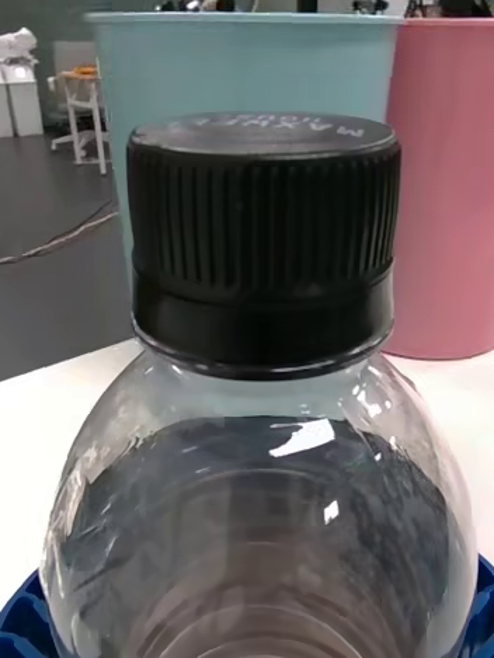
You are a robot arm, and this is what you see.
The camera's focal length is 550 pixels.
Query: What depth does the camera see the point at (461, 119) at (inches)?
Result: approximately 12.7 inches
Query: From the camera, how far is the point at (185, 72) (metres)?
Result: approximately 0.239 metres
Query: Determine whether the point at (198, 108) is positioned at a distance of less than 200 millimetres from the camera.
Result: no
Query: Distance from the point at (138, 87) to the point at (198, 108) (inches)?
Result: approximately 1.3 inches
